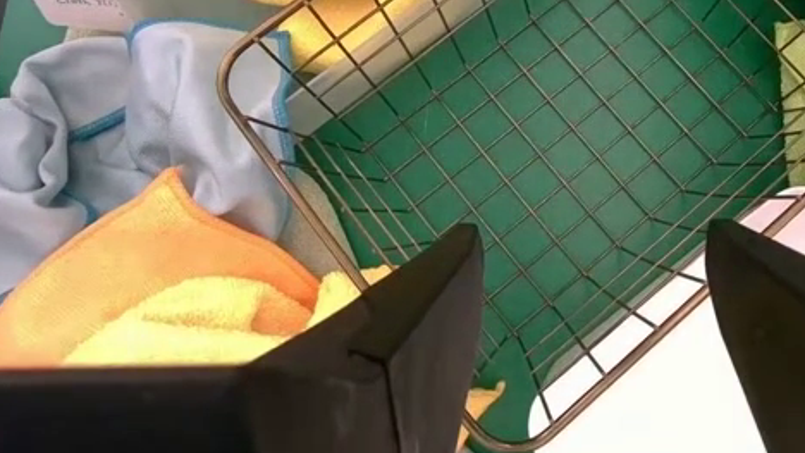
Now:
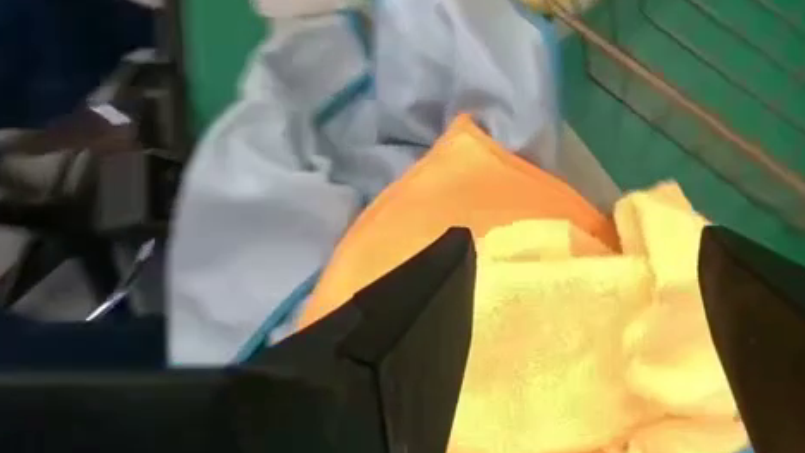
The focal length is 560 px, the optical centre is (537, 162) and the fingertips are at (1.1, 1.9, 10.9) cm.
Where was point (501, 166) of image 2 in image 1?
[197, 224]
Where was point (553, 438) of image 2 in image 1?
out of view
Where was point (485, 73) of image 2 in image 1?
[196, 134]
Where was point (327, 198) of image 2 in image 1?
[35, 220]
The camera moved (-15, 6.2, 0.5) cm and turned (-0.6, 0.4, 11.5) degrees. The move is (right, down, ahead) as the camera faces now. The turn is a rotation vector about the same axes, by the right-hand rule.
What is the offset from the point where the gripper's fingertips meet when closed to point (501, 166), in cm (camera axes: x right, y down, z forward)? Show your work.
Same point in image 1: (197, 224)
Lens distortion: small
Without the rotation = (197, 224) rotated by (0.6, -0.4, -11.5) degrees = (211, 285)
Parallax in x = 211 − 501 = -290 px
Pixels from centre = 211 − 537 = -326 px
Depth = (focal length × move right − pixels from centre × move ahead) / parallax = (560 × (-15) − (-326) × 0.5) / (-290) = (-8400 − (-163)) / (-290) = -8237 / (-290) = 28.4 cm
Right of the camera = (x − centre x) × depth / focal length = (501 − 537) × 28.4 / 560 = -1.8 cm
Down from the camera = (y − centre y) × depth / focal length = (166 − 162) × 28.4 / 560 = 0.2 cm
From the fingertips = (right, down, depth) − fingertips = (-1.8, 0.2, 28.4) − (1.1, 1.9, 10.9) = (-2.9, -1.7, 17.5) cm
Between the fingers? no
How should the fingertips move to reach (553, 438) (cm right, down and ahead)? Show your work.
Same point in image 1: out of view, so can't triangulate
Estimated depth ≈ 27.4 cm
Right of the camera = (x − centre x) × depth / focal length = (553 − 537) × 27.4 / 560 = 0.8 cm
Down from the camera = (y − centre y) × depth / focal length = (438 − 162) × 27.4 / 560 = 13.5 cm
From the fingertips = (right, down, depth) − fingertips = (0.8, 13.5, 27.4) − (1.1, 1.9, 10.9) = (-0.3, 11.6, 16.5) cm
Between the fingers? no
